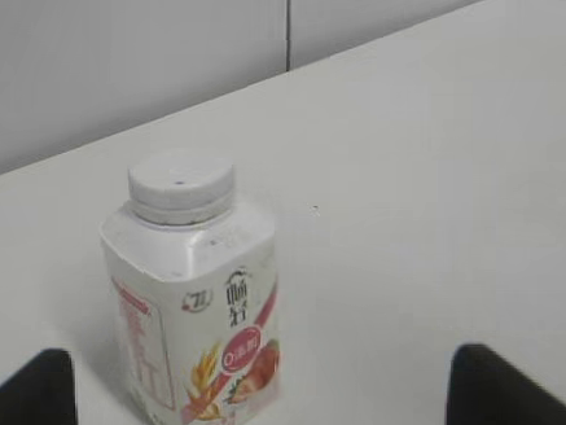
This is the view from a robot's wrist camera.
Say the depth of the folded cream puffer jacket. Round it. Not found.
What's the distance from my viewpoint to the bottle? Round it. 25 cm.
